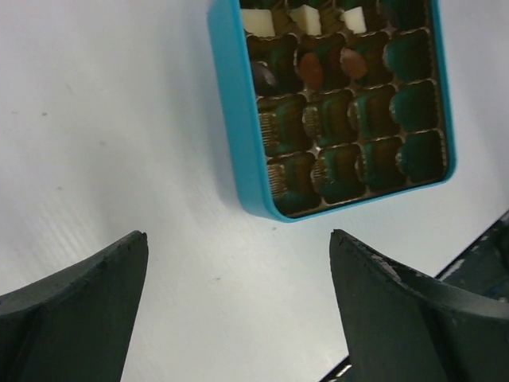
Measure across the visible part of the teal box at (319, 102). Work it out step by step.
True span ≈ 19.1 cm
Opposite edges: (224, 114), (447, 88)
Apparent span = sqrt((447 - 224)^2 + (114 - 88)^2) = 225 px
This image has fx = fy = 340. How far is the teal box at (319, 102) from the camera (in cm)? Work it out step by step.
Depth = focal length * true span / apparent span = 340 * 19.1 / 225 = 28.9 cm
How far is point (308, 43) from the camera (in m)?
0.27
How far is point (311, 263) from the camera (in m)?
0.31
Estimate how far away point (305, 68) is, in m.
0.27
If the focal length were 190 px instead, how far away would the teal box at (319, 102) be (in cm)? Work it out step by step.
Depth = focal length * true span / apparent span = 190 * 19.1 / 225 = 16.1 cm
